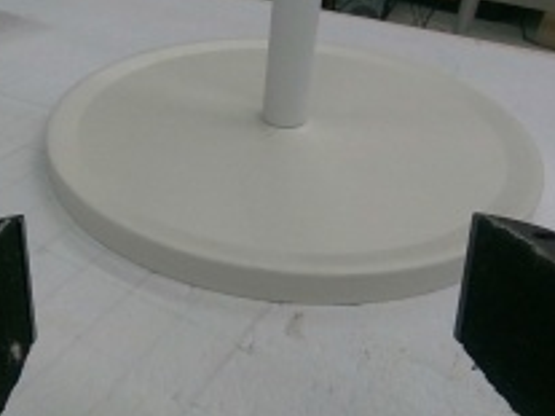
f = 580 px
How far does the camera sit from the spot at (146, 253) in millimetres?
187mm
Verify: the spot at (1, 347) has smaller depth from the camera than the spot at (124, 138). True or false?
true
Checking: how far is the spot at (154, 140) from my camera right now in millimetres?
237mm
